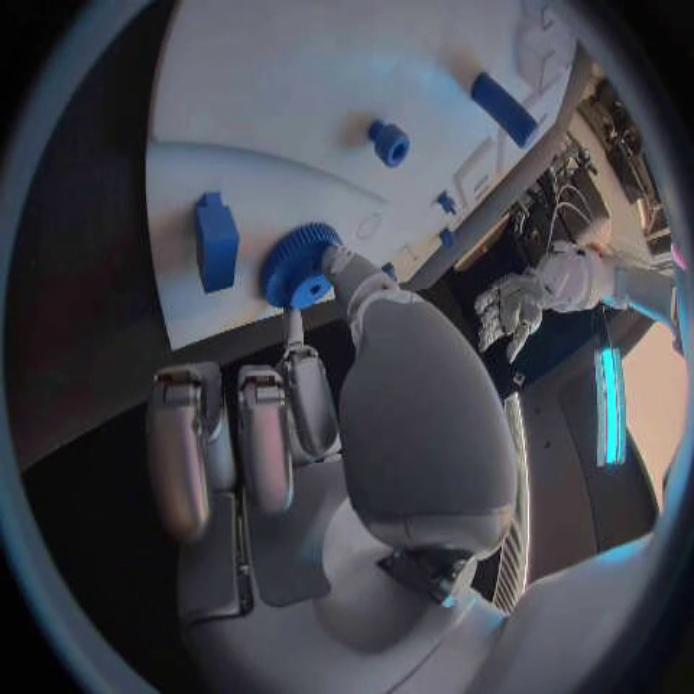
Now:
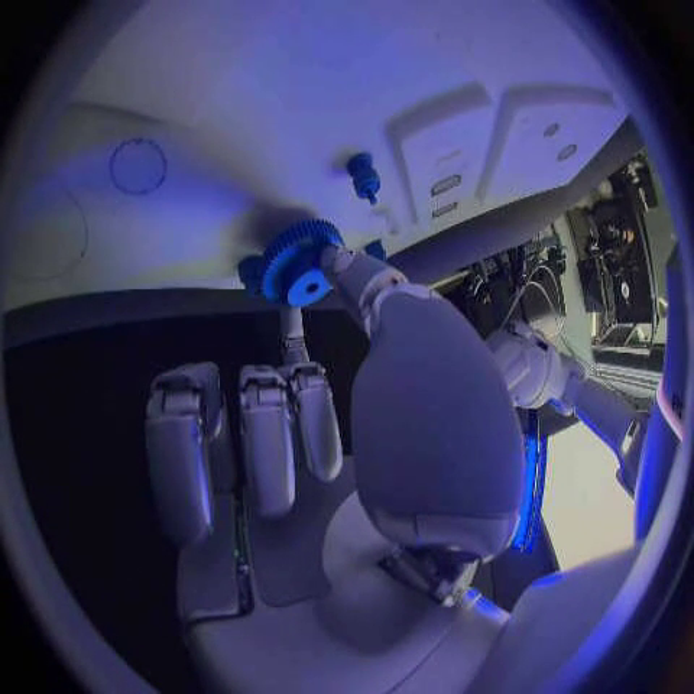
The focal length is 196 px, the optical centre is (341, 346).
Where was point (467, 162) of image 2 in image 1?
[490, 163]
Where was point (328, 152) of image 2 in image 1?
[432, 194]
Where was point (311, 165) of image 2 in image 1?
[424, 203]
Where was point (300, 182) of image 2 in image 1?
[418, 212]
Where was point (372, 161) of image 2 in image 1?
[447, 189]
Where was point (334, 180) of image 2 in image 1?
[431, 204]
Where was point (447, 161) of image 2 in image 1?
[480, 170]
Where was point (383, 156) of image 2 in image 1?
[452, 184]
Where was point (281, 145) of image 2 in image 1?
[417, 199]
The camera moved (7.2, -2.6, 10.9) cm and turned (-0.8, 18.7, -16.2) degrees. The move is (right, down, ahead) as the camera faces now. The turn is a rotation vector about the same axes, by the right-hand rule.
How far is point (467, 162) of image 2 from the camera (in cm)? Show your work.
Match in image 1: (490, 163)
Lens distortion: too large to triangulate
Depth ≈ 9.4 cm
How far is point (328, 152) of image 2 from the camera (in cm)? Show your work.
Match in image 1: (432, 194)
Lens distortion: too large to triangulate
Depth ≈ 7.8 cm
